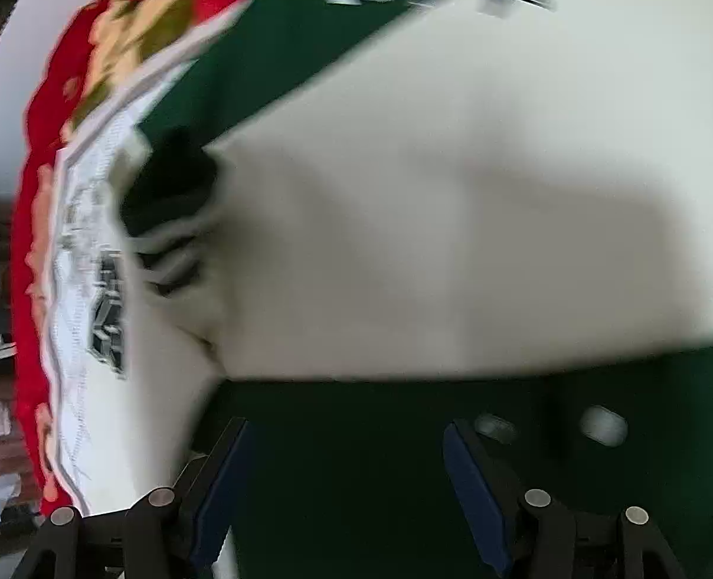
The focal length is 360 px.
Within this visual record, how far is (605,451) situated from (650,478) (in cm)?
3.0

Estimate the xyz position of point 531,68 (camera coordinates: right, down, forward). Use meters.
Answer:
(0.098, -0.128, 0.163)

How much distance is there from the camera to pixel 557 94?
0.510ft

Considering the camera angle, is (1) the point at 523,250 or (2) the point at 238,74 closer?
(1) the point at 523,250

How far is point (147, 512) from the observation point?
0.201 feet

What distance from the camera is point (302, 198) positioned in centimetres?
19.8

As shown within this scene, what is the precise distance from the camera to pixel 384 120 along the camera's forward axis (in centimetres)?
18.9

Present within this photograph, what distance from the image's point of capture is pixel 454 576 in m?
0.134

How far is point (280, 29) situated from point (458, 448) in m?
0.302

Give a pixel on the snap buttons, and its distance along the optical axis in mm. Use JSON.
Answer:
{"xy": [605, 424], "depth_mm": 122}

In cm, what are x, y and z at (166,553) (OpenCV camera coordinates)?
(-3.8, 5.1, 5.1)

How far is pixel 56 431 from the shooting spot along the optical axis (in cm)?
28.8

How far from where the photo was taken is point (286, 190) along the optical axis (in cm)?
20.3

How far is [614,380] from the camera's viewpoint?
0.410 feet

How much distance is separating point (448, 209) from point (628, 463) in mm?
144

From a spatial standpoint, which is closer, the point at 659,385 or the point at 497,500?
the point at 497,500

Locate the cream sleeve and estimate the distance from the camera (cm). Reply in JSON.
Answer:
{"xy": [469, 214], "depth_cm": 16.2}

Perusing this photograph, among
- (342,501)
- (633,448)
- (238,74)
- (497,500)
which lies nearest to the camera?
(497,500)

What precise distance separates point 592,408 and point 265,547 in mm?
193
